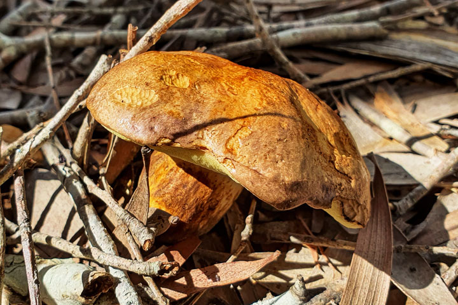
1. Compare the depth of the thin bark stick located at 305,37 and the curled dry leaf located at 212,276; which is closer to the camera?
the curled dry leaf
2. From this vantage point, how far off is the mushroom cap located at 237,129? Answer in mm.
roughly 176 mm
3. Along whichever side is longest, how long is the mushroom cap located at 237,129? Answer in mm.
roughly 91 mm
